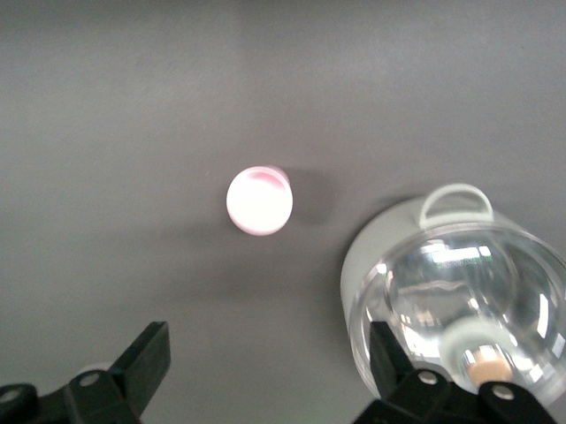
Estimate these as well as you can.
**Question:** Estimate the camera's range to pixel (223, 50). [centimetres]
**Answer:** 43.6 cm.

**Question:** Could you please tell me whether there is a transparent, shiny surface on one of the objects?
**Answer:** Yes, one of the objects has a clear, shiny surface.

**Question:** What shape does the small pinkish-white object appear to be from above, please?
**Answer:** Round, like a circle

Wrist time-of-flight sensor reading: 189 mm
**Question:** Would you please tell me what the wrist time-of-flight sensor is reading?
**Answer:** 189 mm

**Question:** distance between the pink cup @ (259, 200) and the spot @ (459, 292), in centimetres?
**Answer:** 28.9 cm.

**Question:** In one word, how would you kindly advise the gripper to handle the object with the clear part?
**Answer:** Gently

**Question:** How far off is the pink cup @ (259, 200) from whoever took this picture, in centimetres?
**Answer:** 42.8 cm.

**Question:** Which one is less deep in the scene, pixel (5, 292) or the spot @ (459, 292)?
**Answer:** The spot @ (459, 292).

